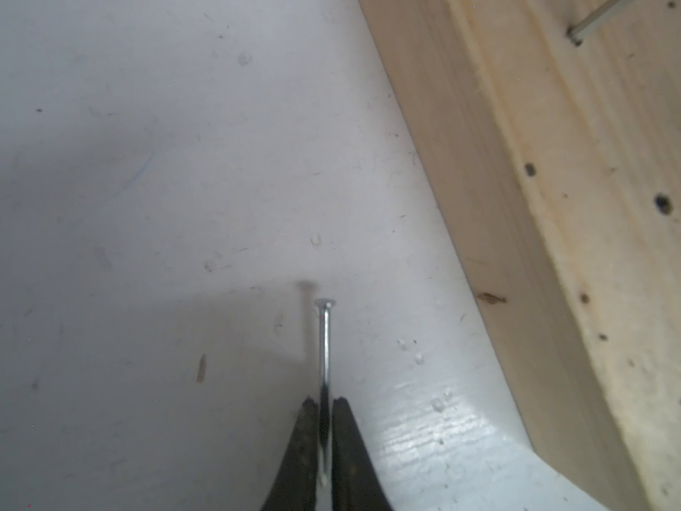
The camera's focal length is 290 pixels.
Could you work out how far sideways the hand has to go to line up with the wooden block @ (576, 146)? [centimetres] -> Right: 6.6 centimetres.
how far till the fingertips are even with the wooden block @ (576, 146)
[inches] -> Around 0.6 inches.
